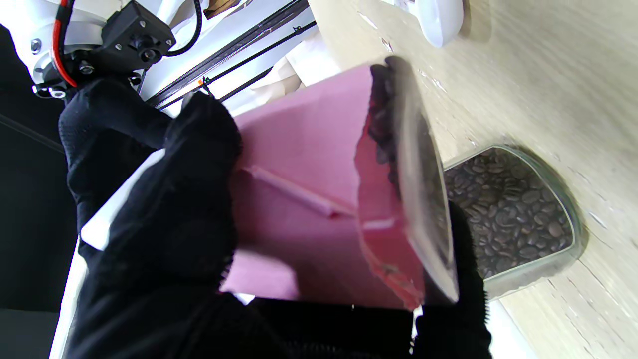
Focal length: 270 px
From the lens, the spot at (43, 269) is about 1.98 metres away.
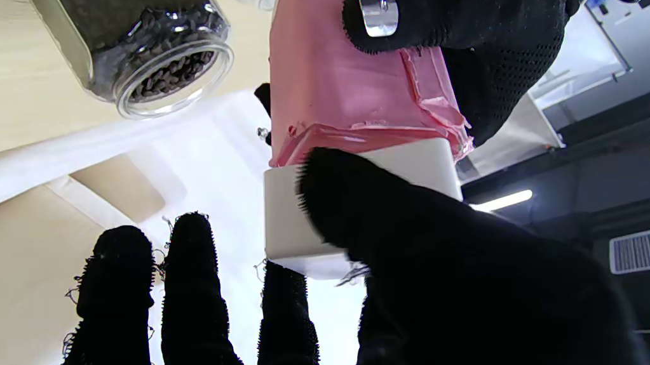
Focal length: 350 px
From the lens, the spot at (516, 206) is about 4.25 metres away.
